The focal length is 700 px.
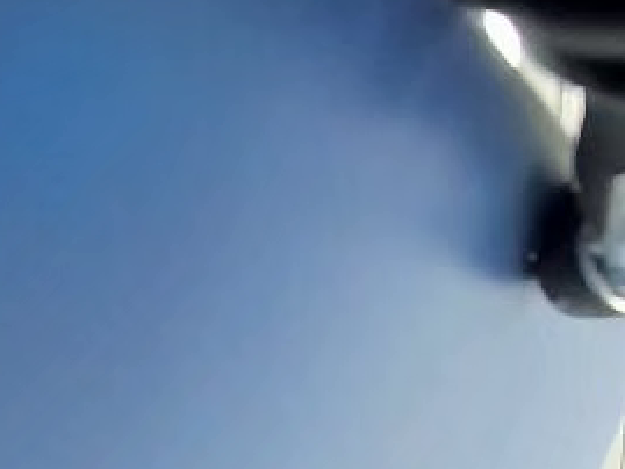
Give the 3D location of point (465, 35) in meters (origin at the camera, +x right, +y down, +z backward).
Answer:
(0.013, -0.018, -0.068)

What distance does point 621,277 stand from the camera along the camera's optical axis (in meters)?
0.07

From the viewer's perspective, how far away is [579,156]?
2.66 inches

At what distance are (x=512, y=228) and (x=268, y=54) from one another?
0.129ft

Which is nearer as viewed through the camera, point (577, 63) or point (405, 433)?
point (577, 63)

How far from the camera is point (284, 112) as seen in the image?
5.5 centimetres

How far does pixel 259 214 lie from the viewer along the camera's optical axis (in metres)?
0.06

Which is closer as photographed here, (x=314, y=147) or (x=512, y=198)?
(x=314, y=147)

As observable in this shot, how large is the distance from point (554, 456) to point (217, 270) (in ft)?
0.22

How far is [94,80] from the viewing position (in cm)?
4.3

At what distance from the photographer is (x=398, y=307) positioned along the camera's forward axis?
2.75 inches

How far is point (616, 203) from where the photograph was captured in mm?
67

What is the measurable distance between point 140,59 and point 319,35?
1.6 centimetres

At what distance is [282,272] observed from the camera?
0.192 ft

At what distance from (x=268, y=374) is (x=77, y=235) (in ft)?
0.07

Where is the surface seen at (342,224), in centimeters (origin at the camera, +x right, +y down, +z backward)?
(0.2, -0.1, -6.2)

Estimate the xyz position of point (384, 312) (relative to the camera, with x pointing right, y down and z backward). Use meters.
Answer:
(0.006, 0.007, -0.069)

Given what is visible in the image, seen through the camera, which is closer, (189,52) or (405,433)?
(189,52)

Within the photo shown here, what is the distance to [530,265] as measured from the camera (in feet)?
0.27

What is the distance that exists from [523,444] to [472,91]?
0.155 feet
